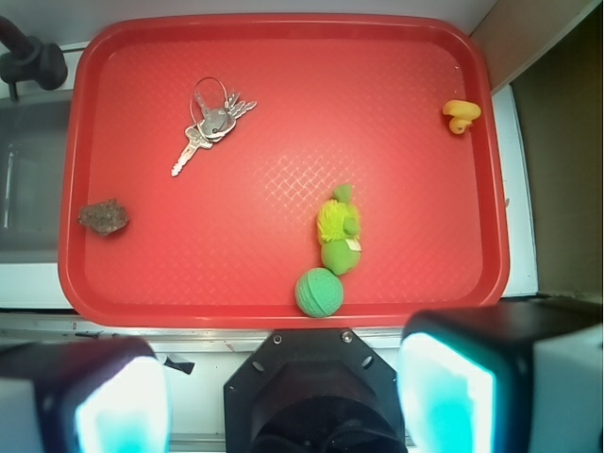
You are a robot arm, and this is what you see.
Q: How far away from the viewer does the spot at 217,333 sit?
A: 26.7 cm
Q: From the camera's point of view, is the spot at 91,202 more than 20 cm away?
A: yes
Q: Give the depth of the red tray seen at 284,311 relative to the camera.
A: 26.3 cm
Q: Estimate how far from the lens the rock seen at 104,216 is.
A: 26.5 cm
